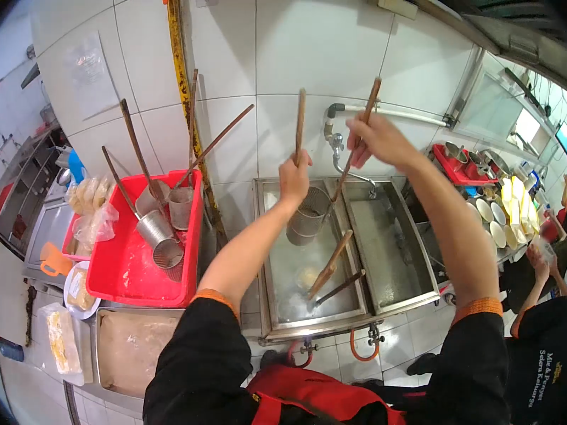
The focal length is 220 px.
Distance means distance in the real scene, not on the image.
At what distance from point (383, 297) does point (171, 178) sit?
86.2cm

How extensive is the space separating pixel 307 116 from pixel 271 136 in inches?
5.69

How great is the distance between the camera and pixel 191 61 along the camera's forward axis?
1.499 ft

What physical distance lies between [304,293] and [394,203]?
0.642 meters

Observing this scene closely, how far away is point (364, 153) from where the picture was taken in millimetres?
357

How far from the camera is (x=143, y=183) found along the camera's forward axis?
2.101 ft

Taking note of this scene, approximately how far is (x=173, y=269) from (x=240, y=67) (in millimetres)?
603

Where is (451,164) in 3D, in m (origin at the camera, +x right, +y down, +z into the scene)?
(0.812, -0.230, 0.801)

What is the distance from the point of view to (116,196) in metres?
0.595

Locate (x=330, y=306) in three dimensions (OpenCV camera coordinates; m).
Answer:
(0.151, 0.301, 0.643)

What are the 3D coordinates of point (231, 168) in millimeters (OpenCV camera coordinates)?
(-205, -175, 835)

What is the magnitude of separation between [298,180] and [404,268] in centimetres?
66.3

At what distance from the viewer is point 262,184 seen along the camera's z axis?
864mm

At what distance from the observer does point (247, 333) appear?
4.019ft

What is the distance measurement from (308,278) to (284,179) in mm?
386

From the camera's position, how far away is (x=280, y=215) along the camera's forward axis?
443 millimetres

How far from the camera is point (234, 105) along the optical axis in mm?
623

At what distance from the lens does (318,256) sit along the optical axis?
2.446 feet
